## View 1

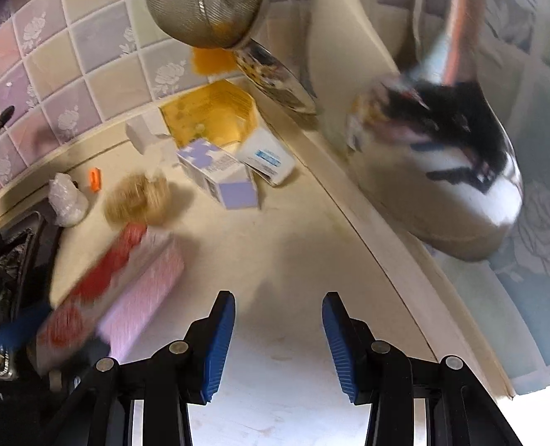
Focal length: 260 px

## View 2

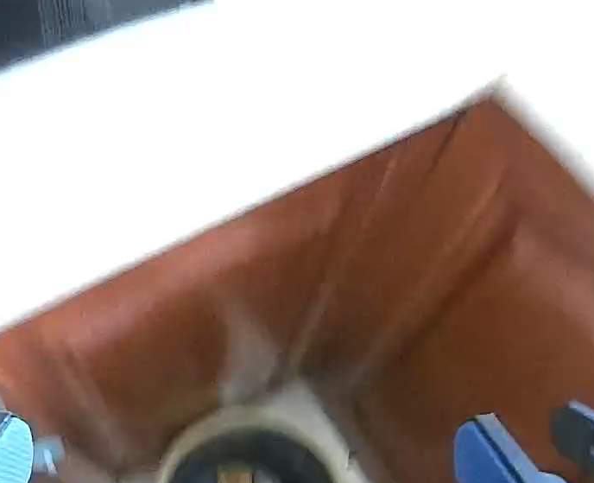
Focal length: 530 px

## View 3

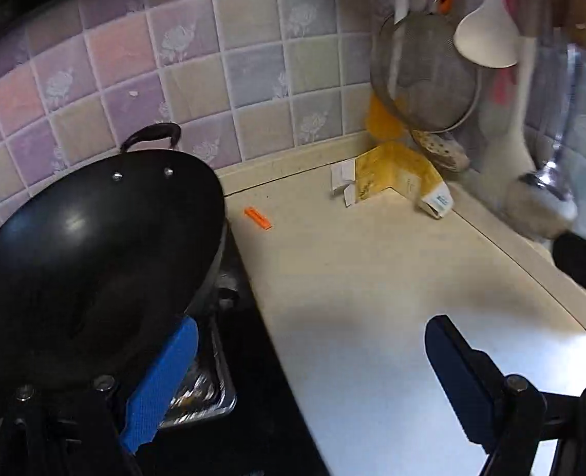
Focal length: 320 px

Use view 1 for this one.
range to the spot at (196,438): 5 inches
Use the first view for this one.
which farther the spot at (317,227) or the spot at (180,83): the spot at (180,83)
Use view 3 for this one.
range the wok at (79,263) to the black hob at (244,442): 13 inches
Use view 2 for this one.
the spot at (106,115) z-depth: 8 inches
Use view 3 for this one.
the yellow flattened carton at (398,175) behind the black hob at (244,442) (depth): 10 inches
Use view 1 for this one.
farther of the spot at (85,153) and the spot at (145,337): the spot at (85,153)
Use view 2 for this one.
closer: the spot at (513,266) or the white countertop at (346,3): the white countertop at (346,3)
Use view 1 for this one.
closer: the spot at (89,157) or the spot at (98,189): the spot at (98,189)
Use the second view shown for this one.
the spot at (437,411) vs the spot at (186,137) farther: the spot at (437,411)
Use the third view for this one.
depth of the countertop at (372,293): 15 inches
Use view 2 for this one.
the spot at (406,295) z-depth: 22 inches
